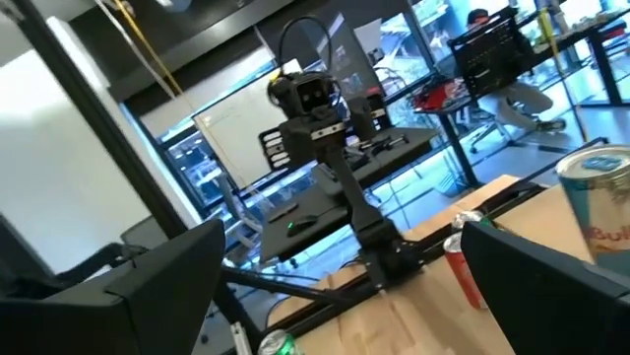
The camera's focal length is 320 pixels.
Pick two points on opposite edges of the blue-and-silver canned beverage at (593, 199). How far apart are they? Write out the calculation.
Real size ≈ 9.5 cm
Opposite edges: (593, 148), (593, 256)
Apparent size = 256 − 148 = 108 px
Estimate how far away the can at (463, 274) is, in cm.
54.0
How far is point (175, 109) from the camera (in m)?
3.42
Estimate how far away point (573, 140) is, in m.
2.50
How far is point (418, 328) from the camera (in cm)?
56.9
